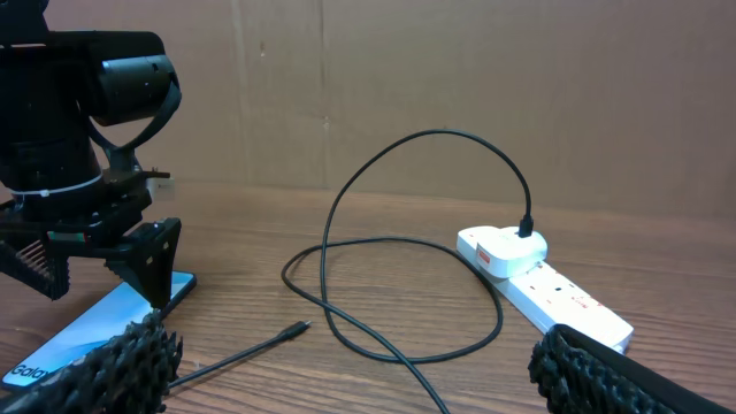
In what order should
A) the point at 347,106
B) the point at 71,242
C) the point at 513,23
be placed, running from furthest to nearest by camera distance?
the point at 347,106 → the point at 513,23 → the point at 71,242

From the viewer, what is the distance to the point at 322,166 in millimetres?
636

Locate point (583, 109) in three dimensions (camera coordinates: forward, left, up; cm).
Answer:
(52.7, -31.1, 13.6)

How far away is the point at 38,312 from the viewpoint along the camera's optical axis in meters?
0.370

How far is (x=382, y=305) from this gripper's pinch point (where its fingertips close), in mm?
293

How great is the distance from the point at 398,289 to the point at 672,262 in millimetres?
337

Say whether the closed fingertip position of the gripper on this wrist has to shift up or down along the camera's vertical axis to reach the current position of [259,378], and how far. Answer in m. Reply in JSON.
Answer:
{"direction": "down", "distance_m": 0.105}

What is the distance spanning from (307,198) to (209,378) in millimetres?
354

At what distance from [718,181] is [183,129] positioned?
84.3 cm

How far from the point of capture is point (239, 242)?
49.2cm

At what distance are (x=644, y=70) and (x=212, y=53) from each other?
0.630 metres

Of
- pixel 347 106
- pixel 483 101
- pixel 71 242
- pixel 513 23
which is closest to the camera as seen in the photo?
pixel 71 242

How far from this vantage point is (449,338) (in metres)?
0.338

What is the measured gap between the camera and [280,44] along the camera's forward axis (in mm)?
570

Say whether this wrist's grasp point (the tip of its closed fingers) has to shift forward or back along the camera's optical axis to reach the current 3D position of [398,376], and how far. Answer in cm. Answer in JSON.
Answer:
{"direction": "forward", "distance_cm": 20.6}

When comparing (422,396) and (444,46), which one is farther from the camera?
(444,46)

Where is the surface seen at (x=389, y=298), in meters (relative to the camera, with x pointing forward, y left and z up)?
(0.389, -0.025, -0.097)

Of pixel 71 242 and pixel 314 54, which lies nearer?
pixel 71 242

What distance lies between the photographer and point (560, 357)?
0.089m

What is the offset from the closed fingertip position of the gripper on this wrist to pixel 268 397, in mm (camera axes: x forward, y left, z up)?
(189, 74, -112)

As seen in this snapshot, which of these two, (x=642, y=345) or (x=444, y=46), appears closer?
(x=642, y=345)

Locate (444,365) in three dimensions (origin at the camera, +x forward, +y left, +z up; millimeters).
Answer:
(312, -67, -134)

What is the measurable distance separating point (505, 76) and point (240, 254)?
0.436m

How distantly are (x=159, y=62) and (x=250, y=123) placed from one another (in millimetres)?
344

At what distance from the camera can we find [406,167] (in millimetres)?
610

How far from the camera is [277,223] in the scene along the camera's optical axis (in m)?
0.538

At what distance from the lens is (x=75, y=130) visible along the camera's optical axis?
10.40 inches
